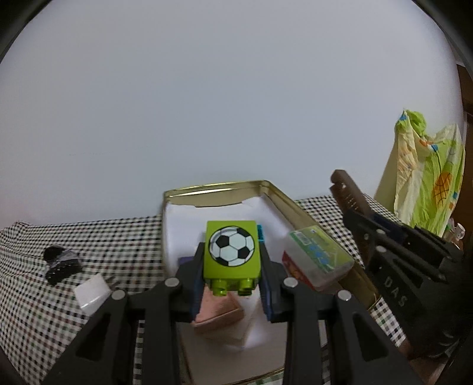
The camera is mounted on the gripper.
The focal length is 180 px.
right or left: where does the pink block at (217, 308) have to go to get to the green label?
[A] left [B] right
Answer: [B] right
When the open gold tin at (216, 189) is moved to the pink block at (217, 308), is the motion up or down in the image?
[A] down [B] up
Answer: [A] down
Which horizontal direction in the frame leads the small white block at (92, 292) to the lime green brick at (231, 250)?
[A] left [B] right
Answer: [B] right
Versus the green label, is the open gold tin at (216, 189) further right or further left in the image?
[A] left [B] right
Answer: [A] left
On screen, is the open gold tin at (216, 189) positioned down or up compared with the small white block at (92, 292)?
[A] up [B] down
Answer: [A] up
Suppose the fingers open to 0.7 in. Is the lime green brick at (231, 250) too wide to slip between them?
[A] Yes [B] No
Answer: [A] Yes
